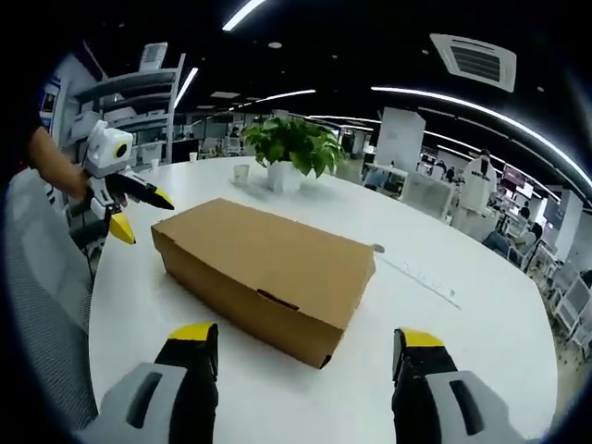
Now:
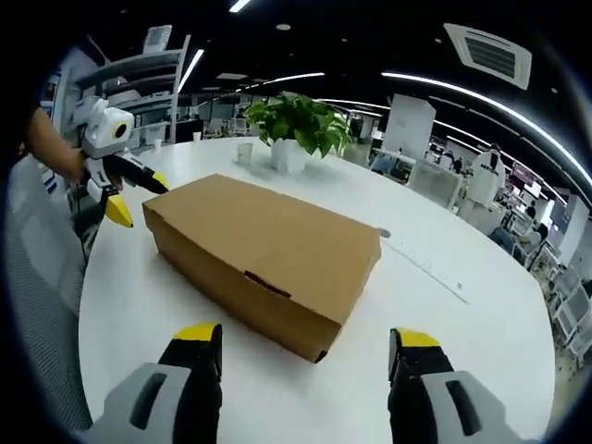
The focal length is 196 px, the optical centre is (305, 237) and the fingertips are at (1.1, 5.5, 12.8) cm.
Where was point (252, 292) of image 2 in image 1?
[261, 306]
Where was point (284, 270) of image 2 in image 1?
[288, 288]
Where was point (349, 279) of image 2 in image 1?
[346, 293]
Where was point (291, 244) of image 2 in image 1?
[294, 264]
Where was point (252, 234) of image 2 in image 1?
[258, 256]
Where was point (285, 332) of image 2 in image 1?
[290, 341]
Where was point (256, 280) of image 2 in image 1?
[268, 296]
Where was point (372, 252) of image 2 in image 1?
[367, 266]
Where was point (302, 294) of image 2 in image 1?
[307, 306]
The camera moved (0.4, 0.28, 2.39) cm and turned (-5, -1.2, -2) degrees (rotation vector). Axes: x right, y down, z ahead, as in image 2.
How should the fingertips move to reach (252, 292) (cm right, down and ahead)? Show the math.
In image 1: (261, 306)
Lens distortion: small
Without the rotation = (261, 306) rotated by (5, 1.2, 2) degrees = (264, 286)
Shift in x = 264 − 252 = 12 px
Pixels from centre = 264 − 305 = -41 px
Depth = (focal length × move right − pixels from centre × move ahead) ÷ shift = (196 × 0.4 − (-41) × 2.39) ÷ 12 = (78.4 − (-97.99)) ÷ 12 = 176.39 ÷ 12 = 14.7 cm
Right of the camera ≈ -4.2 cm
Down from the camera ≈ 4.4 cm
From the fingertips = (right, down, depth) − fingertips = (-4.2, 4.4, 14.7) − (1.1, 5.5, 12.8) = (-5.3, -1.1, 1.9) cm
Between the fingers? no
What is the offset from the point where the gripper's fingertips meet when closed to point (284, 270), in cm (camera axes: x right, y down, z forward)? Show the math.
In image 1: (288, 288)
Lens distortion: small
Without the rotation = (288, 288) rotated by (5, 1.2, 2) degrees = (291, 269)
Shift in x = 291 − 284 = 7 px, too small to triangulate
Depth by eye ≈ 15.1 cm
Right of the camera = (x − centre x) × depth ÷ focal length = (284 − 305) × 15.1 ÷ 196 = -1.6 cm
Down from the camera = (y − centre y) × depth ÷ focal length = (270 − 237) × 15.1 ÷ 196 = 2.5 cm
From the fingertips = (right, down, depth) − fingertips = (-1.6, 2.5, 15.1) − (1.1, 5.5, 12.8) = (-2.7, -3.0, 2.3) cm
Between the fingers? no
